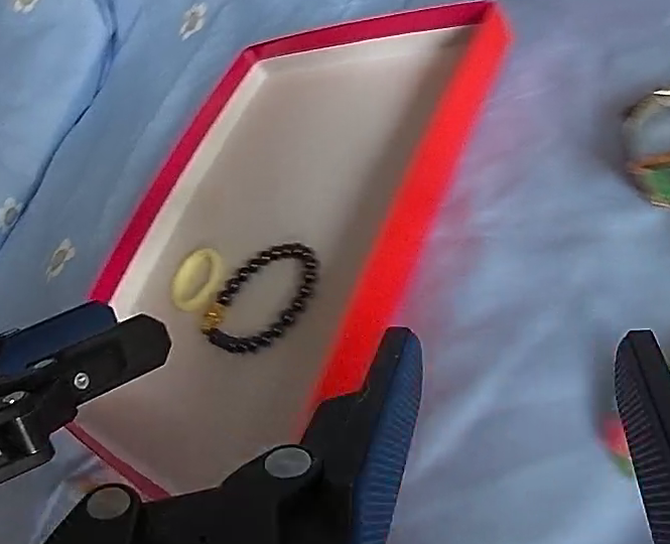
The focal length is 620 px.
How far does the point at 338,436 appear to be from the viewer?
9.4 cm

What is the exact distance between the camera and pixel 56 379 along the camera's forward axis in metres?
0.179

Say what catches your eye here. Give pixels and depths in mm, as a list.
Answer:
- box (458,139): 281 mm

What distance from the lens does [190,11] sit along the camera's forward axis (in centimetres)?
68.4

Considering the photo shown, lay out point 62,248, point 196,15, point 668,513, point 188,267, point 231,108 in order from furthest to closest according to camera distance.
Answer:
point 196,15, point 62,248, point 231,108, point 188,267, point 668,513

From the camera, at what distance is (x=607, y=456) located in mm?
165

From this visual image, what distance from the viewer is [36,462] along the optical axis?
152mm

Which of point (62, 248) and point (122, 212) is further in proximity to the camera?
point (62, 248)

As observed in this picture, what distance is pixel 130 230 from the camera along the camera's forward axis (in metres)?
0.391

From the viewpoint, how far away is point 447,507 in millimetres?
187

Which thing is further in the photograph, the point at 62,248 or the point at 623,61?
the point at 62,248

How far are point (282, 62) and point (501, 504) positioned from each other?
0.343 meters

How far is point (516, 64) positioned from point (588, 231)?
12.8 centimetres

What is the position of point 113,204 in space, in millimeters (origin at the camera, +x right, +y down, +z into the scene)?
(-211, -56, 554)

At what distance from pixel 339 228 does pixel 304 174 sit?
58 mm

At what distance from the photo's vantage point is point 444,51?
33.3 cm

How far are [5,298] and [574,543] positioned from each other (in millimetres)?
642

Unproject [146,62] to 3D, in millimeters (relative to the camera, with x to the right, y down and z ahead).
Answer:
(-247, -246, 723)
